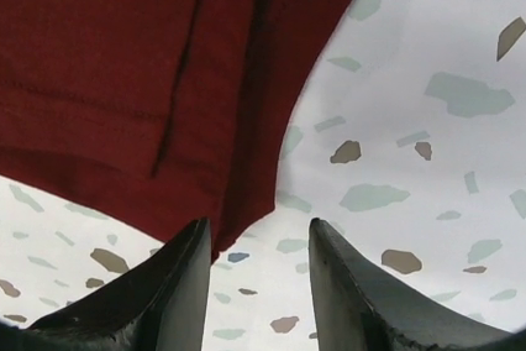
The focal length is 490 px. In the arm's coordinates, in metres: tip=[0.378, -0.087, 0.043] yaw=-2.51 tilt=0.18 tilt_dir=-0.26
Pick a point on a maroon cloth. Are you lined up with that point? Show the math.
Maroon cloth: at (106, 31)
Going straight down, the gripper lands at: (269, 161)
Offset right in the image ≈ -0.046 m
Offset up in the image ≈ 0.050 m
Image right, in the arm's axes = (cos(yaw), sin(yaw)) = (cos(-2.51), sin(-2.51)) = (-0.807, -0.590)
Image up, in the arm's axes = (-sin(yaw), cos(yaw)) = (0.590, -0.807)
Move = offset right × image right + offset up × image up = -0.046 × (-0.807, -0.590) + 0.050 × (0.590, -0.807) = (0.067, -0.013) m
Goal = tip + move = (0.378, -0.087) + (0.067, -0.013) = (0.445, -0.100) m
Distance to move = √(0.067² + (-0.013)²) = 0.068 m
Lined up (within 0.02 m)? 0.068 ≥ 0.02, so no
